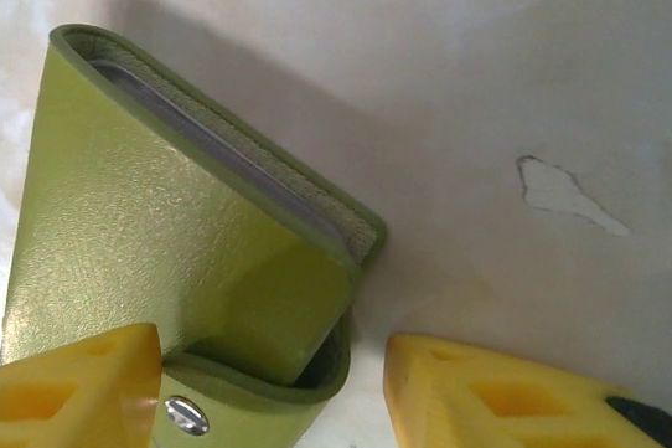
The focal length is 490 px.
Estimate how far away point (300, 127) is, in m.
0.088
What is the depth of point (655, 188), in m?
0.063
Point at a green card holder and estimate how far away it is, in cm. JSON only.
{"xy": [189, 245], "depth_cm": 8.4}
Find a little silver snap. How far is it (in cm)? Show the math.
Position in the image: (185, 416)
Endpoints: (169, 398), (205, 434)
Size in pixels = sqrt((205 - 169)^2 + (434 - 398)^2) = 51 px
Real size ≈ 1.1 cm
Distance = focal length * real size / size in pixels = 490 * 1.1 / 51 = 10.6 cm
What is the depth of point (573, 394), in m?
0.065
